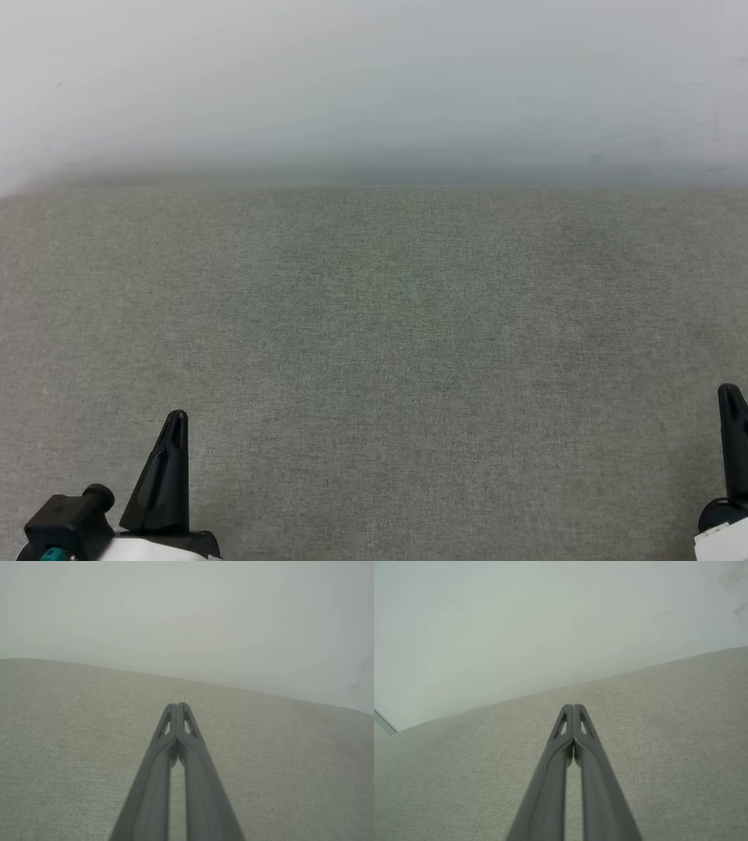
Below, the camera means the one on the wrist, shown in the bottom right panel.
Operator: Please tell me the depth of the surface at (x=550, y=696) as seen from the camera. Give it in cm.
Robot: About 44.6 cm
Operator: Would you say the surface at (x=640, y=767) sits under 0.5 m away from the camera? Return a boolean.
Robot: True
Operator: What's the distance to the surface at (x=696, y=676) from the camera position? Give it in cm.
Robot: About 31.9 cm
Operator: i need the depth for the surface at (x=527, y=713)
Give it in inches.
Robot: About 15.8 in
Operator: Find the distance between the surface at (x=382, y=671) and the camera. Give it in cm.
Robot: About 74.0 cm
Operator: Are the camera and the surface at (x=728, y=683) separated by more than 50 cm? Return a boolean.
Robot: False
